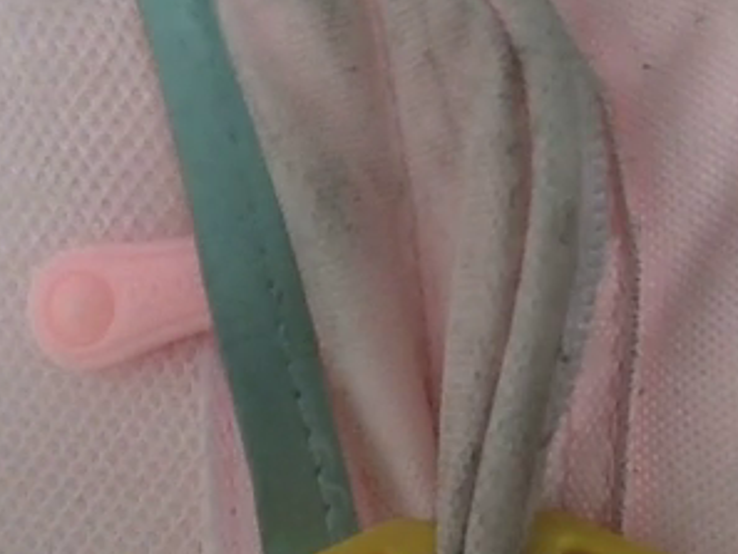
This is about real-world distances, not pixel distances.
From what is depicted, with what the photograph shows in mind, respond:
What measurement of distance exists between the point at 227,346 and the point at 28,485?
0.033 metres

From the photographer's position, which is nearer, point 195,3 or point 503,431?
point 503,431

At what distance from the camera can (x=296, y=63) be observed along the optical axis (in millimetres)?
120

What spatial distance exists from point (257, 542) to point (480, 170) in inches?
2.11

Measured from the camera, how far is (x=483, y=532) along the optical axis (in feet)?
0.288

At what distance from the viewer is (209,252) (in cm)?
12.2

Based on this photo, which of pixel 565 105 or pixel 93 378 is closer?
pixel 565 105

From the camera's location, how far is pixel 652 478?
0.108m

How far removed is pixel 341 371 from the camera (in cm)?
11.8

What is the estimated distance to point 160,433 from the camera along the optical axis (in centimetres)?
12.6

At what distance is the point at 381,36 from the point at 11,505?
0.076 meters

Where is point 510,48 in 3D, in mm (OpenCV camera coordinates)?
(16, -26, 108)

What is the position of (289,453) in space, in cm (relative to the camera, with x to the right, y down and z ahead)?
(-0.9, 2.1, 11.8)

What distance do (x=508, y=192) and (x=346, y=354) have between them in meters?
0.029

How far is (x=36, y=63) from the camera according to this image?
0.127 metres

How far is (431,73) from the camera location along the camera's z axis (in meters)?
0.115

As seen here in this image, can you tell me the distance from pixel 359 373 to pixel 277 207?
0.074 ft

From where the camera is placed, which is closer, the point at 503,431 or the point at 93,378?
the point at 503,431

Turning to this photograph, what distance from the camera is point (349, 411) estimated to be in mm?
117

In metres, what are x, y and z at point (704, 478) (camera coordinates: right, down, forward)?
(0.037, 0.022, 0.105)

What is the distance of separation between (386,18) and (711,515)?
0.068 m
